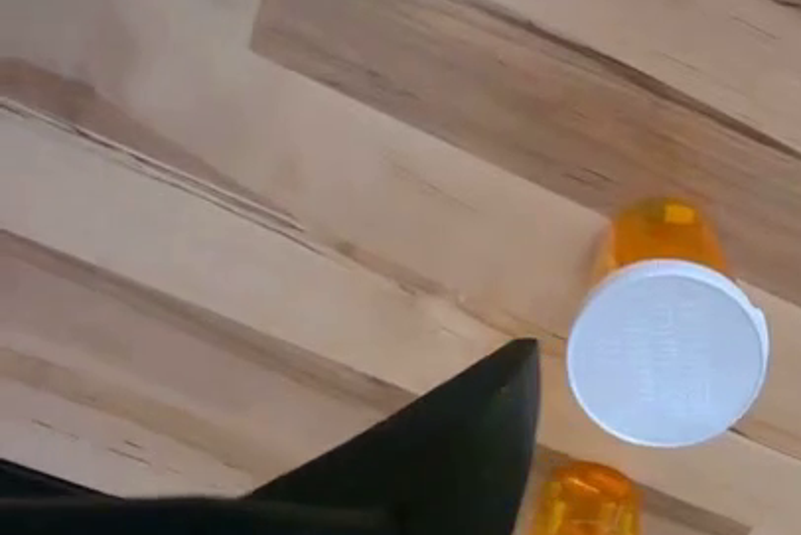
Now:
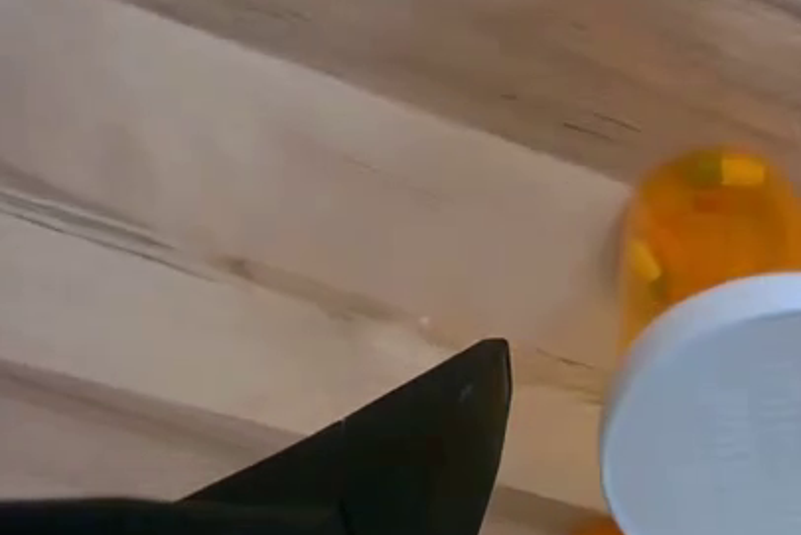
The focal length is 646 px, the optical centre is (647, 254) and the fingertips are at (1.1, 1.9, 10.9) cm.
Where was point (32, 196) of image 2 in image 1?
[223, 189]
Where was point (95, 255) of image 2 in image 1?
[252, 231]
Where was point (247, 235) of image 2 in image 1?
[354, 228]
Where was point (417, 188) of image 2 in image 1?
[469, 207]
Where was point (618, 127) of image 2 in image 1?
[603, 180]
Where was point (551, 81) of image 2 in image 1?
[563, 148]
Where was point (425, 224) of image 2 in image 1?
[471, 230]
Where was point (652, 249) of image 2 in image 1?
[616, 259]
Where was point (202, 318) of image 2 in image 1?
[313, 281]
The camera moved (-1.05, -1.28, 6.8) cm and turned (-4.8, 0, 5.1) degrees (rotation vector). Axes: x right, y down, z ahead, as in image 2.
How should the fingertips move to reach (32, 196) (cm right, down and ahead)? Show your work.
Match in image 1: (223, 189)
Lens distortion: small
Corrected for the turn = (223, 189) rotated by (4.8, 0, -5.1) degrees = (212, 172)
Shift in x = 212 - 32 = 180 px
Pixels from centre = 212 - 647 = -435 px
Depth = (focal length * move right - pixels from centre * move ahead) / shift = (646 * (-1.05) - (-435) * 6.8) / 180 = (-678.3 - (-2958)) / 180 = 2279.7 / 180 = 12.7 cm
Right of the camera ~ -12.3 cm
Down from the camera ~ -1.1 cm
From the fingertips = (right, down, depth) - fingertips = (-12.3, -1.1, 12.7) - (1.1, 1.9, 10.9) = (-13.4, -3.0, 1.8) cm
Between the fingers? no
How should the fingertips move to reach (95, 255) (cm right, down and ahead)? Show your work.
Match in image 1: (252, 231)
Lens distortion: small
Corrected for the turn = (252, 231) rotated by (4.8, 0, -5.1) degrees = (247, 212)
Shift in x = 247 - 95 = 152 px
Pixels from centre = 247 - 647 = -400 px
Depth = (focal length * move right - pixels from centre * move ahead) / shift = (646 * (-1.05) - (-400) * 6.8) / 152 = (-678.3 - (-2720)) / 152 = 2041.7 / 152 = 13.4 cm
Right of the camera ~ -11.6 cm
Down from the camera ~ 0.0 cm
From the fingertips = (right, down, depth) - fingertips = (-11.6, 0.0, 13.4) - (1.1, 1.9, 10.9) = (-12.7, -1.9, 2.5) cm
Between the fingers? no
